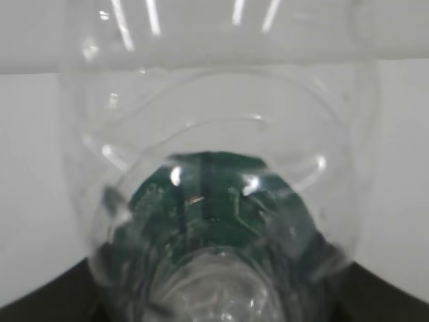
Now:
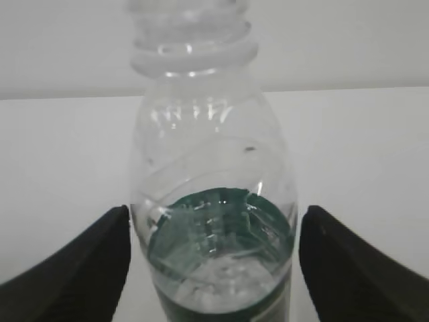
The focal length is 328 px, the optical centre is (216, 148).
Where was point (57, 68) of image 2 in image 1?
[27, 39]
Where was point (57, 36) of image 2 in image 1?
[25, 0]
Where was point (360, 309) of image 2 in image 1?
on the gripper
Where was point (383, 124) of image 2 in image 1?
[406, 99]
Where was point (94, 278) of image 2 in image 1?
on the gripper
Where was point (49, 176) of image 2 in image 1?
[6, 161]
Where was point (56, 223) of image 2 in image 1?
[5, 218]
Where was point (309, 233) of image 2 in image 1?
on the gripper
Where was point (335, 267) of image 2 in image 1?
on the gripper
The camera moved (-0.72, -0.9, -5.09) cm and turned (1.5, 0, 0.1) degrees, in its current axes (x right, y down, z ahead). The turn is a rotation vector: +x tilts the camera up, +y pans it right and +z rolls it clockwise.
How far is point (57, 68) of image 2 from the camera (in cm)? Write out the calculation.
Same point in image 1: (27, 39)
Lens distortion: small
Corrected for the turn = (27, 39) rotated by (-1.5, 0, -0.1) degrees = (28, 49)
Disparity in x = 28 - 57 = -29 px
Pixels from centre = 28 - 216 = -188 px
Depth = (focal length × move right - pixels from centre × move ahead) / disparity = (328 × (-0.72) - (-188) × (-5.09)) / (-29) = (-236.16 - 956.92) / (-29) = -1193.08 / (-29) = 41.1 cm
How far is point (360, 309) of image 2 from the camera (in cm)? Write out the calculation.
Same point in image 1: it moves with the camera, so can't triangulate
Estimated depth ≈ 7.5 cm
